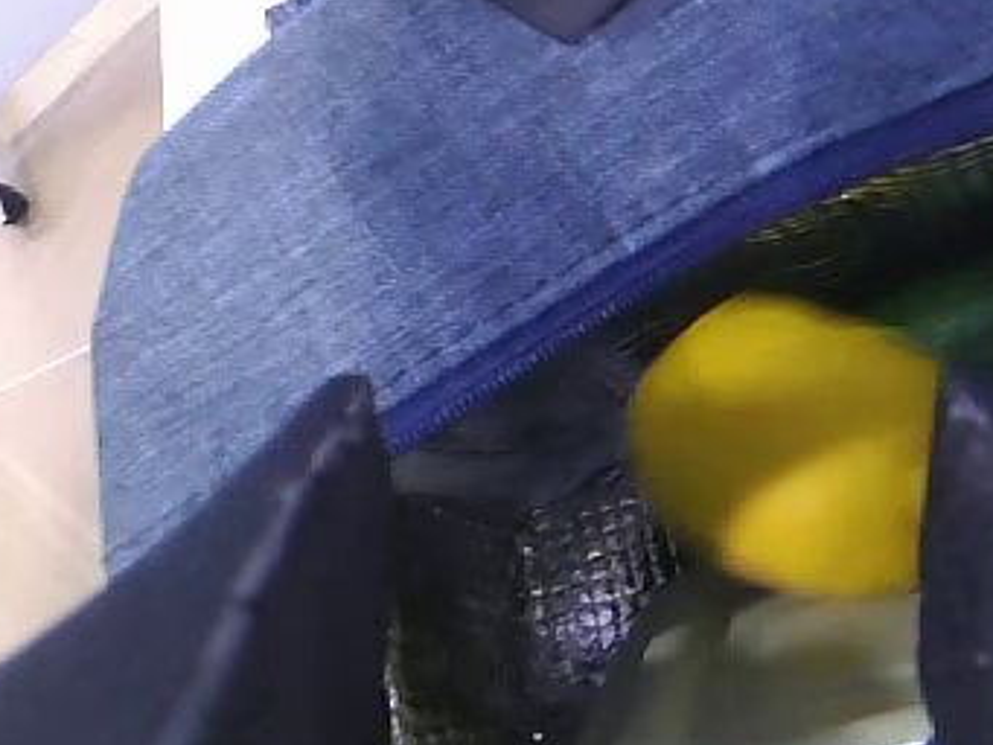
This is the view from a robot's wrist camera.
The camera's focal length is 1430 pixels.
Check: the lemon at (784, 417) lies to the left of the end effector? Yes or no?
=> No.
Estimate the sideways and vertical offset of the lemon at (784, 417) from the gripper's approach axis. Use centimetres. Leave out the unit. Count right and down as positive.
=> [2.3, 5.3]
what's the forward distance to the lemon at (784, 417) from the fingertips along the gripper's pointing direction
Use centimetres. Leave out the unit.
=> 8.4
